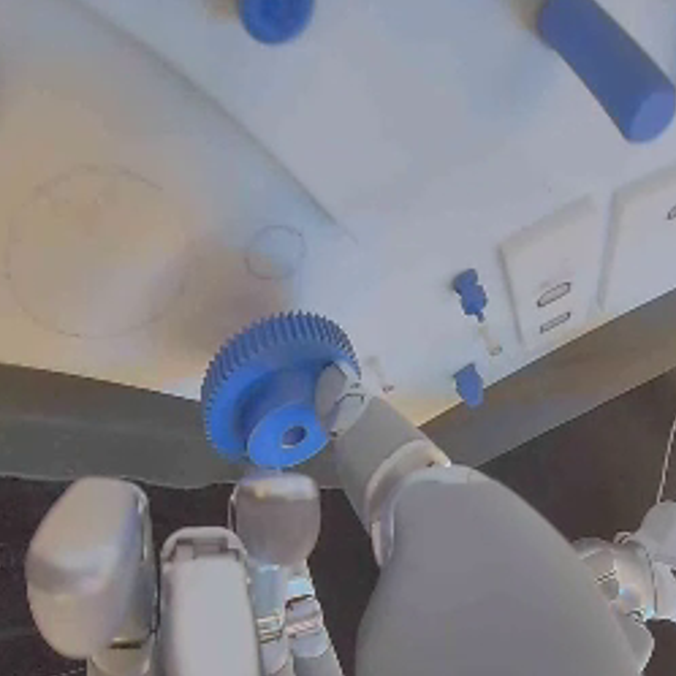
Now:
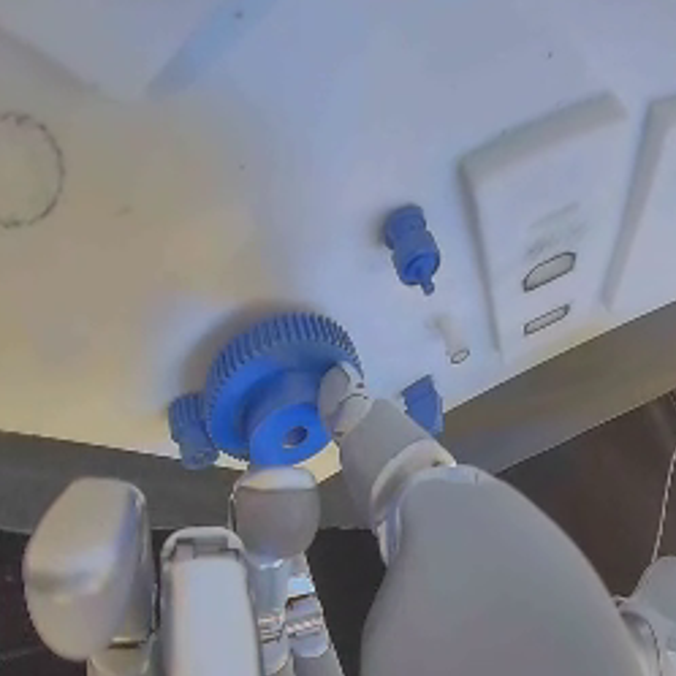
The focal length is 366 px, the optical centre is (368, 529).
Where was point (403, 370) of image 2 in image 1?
[453, 360]
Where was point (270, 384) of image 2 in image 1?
moved
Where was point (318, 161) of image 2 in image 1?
[425, 254]
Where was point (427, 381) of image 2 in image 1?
[471, 367]
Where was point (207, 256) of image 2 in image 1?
[358, 300]
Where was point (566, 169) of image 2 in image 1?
[560, 242]
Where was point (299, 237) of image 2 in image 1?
[408, 290]
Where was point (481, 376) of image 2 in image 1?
[511, 362]
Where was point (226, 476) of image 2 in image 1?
hidden
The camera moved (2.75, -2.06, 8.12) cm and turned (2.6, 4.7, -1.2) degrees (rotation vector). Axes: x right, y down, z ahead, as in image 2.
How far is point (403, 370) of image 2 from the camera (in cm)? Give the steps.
Same point in image 1: (453, 360)
Lens distortion: too large to triangulate
Depth ≈ 18.3 cm
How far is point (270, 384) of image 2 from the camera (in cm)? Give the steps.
Same point in image 1: it moved, so can't triangulate
Depth ≈ 12.4 cm
